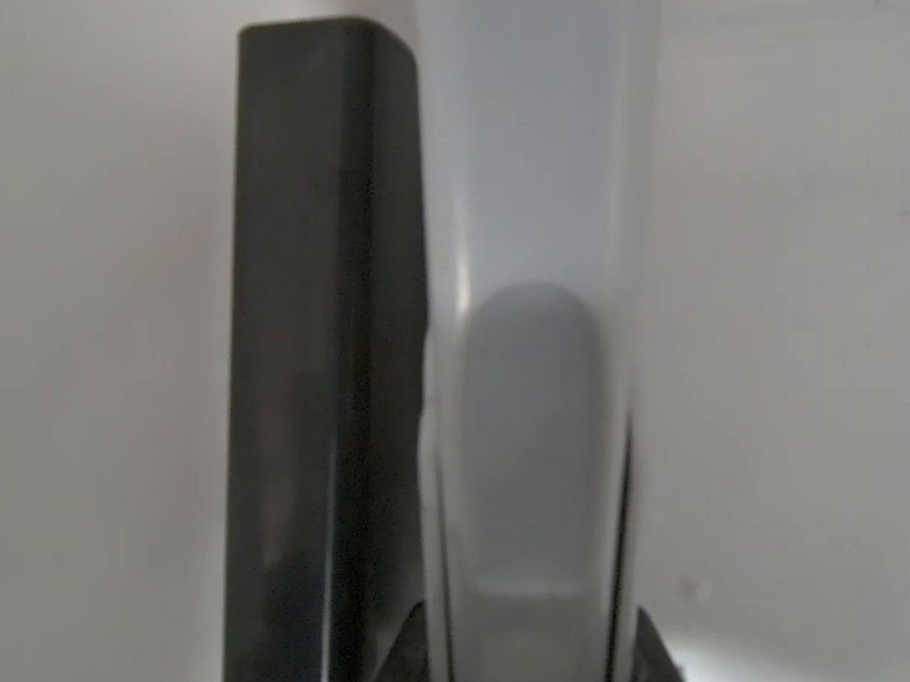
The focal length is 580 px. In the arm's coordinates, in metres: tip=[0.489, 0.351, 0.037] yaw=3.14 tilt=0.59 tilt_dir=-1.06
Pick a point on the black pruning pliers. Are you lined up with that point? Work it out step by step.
Black pruning pliers: at (318, 319)
Where the gripper would land: (527, 630)
Gap right in the image ~ -0.028 m
Gap up in the image ~ 0.048 m
Image right, in the arm's axes = (cos(yaw), sin(yaw)) = (cos(3.14), sin(3.14)) = (-1.000, 0.002)
Image up, in the arm's axes = (-sin(yaw), cos(yaw)) = (-0.002, -1.000)
Move = gap right * image right + gap up * image up = -0.028 * (-1.000, 0.002) + 0.048 * (-0.002, -1.000) = (0.028, -0.048) m
New position = tip + move = (0.489, 0.351) + (0.028, -0.048) = (0.517, 0.303) m
Distance to move = sqrt(0.028**2 + (-0.048)**2) = 0.056 m
Lined up (within 0.02 m)? 0.056 >= 0.02, so no
